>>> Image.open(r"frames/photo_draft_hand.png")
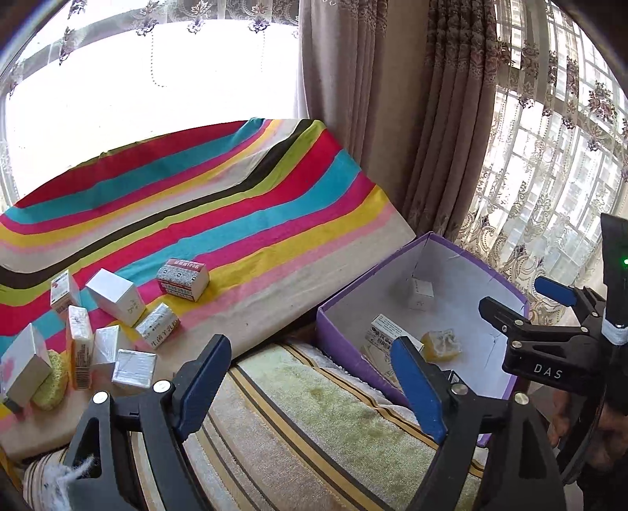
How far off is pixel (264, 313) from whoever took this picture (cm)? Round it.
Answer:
I'd estimate 26cm.
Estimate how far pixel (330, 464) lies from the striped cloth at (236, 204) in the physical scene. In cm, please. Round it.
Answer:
Just about 44cm.
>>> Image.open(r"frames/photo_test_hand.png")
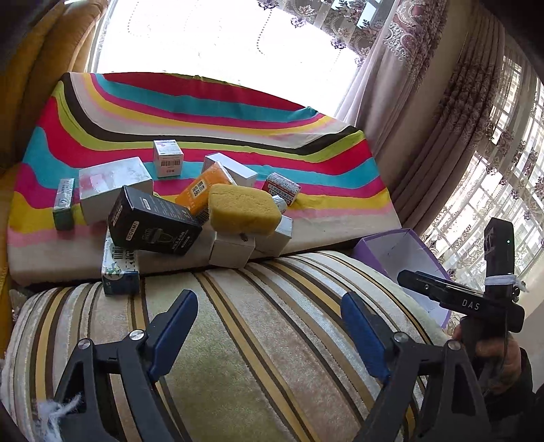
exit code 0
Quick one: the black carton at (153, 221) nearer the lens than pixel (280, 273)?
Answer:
Yes.
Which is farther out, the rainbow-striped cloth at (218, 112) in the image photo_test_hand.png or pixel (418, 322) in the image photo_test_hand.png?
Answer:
The rainbow-striped cloth at (218, 112) in the image photo_test_hand.png sits farther back.
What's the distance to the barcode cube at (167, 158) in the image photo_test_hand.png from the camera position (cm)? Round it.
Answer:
Looks like 27cm.
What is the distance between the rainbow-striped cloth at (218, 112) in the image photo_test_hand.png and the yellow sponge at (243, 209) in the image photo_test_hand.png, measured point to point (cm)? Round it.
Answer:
Roughly 57cm in a straight line.
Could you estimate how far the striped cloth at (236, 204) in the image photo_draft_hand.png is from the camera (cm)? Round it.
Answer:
That's 45cm.
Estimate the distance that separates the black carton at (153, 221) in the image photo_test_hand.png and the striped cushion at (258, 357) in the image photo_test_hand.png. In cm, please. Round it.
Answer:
Around 13cm, point to point.
